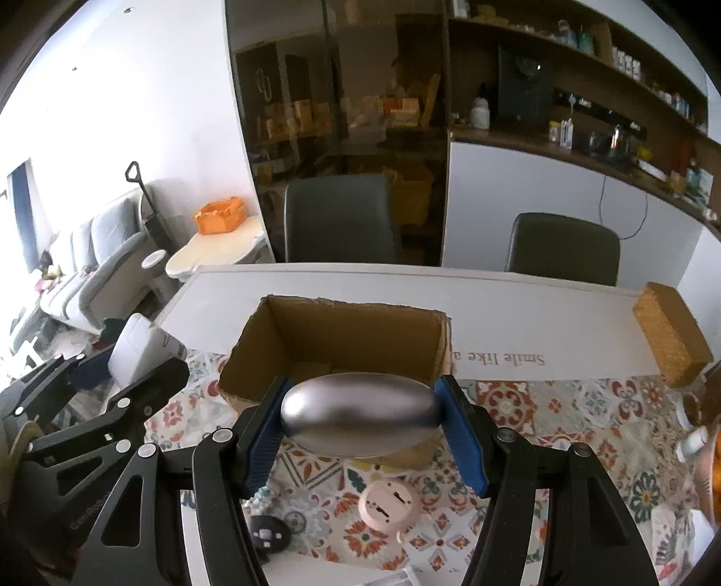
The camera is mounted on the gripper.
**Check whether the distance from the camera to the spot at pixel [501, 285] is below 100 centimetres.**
Yes

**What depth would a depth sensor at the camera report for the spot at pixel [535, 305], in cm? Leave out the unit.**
51.8

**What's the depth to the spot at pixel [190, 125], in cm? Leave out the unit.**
119.1

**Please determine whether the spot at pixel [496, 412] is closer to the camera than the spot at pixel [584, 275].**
Yes

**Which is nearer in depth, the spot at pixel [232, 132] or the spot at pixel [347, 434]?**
spot at pixel [347, 434]

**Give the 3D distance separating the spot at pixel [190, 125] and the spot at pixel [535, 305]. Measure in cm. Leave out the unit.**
196.9

